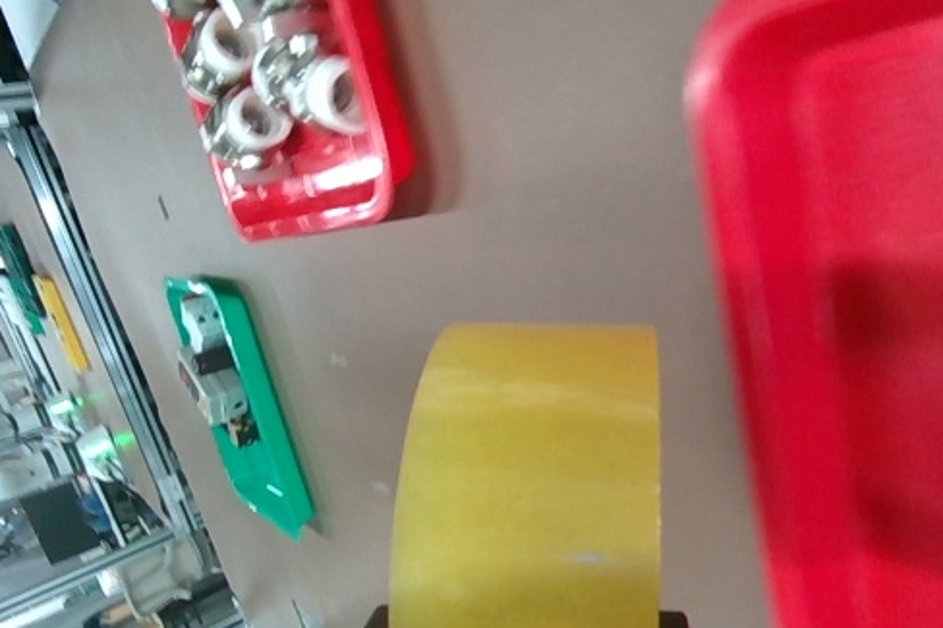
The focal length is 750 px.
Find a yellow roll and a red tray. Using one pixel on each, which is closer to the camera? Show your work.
Yellow roll: pixel (526, 563), depth ≈ 12.7 cm
Red tray: pixel (942, 105), depth ≈ 22.0 cm
Comparison: 12.7 < 22.0
Closer to the camera: yellow roll
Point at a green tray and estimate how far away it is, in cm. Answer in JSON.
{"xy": [277, 485], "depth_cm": 98.8}
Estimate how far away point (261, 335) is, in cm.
83.5
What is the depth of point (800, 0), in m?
0.210
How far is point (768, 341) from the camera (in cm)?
27.0
